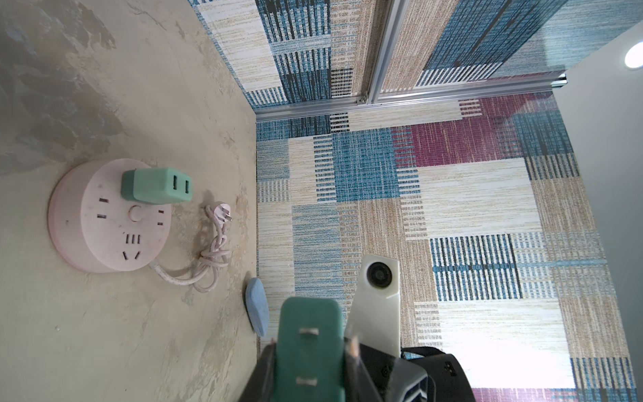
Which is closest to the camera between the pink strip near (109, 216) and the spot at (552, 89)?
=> pink strip near (109, 216)
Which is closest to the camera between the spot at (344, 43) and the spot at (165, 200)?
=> spot at (165, 200)
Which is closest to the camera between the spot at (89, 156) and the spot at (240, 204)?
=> spot at (89, 156)
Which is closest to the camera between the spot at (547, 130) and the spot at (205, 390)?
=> spot at (205, 390)
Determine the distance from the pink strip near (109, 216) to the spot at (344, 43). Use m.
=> 0.542
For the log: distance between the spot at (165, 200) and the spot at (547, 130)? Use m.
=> 0.963
